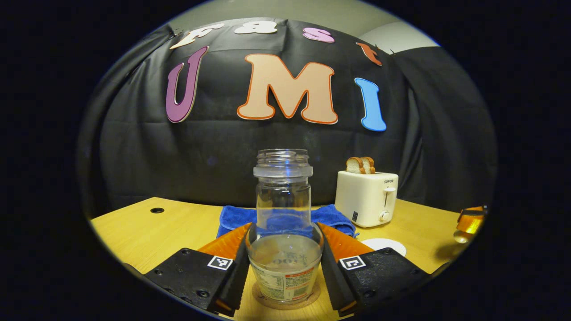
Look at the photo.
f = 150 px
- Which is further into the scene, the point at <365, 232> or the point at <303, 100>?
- the point at <303, 100>
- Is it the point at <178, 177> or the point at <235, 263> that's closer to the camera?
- the point at <235, 263>
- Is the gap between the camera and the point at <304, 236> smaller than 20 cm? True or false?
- true
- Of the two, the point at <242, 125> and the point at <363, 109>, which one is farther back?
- the point at <363, 109>
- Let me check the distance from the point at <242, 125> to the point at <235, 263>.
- roughly 41.4 cm
